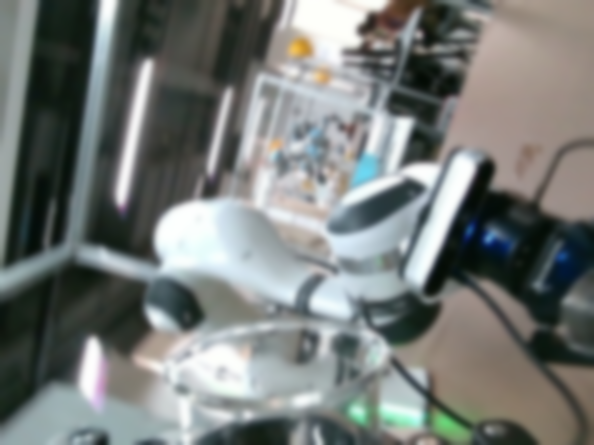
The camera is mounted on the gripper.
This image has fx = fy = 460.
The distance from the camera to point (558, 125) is 745 mm.
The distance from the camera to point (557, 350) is 330 mm.
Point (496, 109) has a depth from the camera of 1077 mm.
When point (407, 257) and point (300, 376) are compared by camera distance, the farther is point (407, 257).
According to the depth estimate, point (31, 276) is 1416 mm from the camera.
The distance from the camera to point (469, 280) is 341 mm.
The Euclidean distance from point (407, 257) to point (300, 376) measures 227 mm.
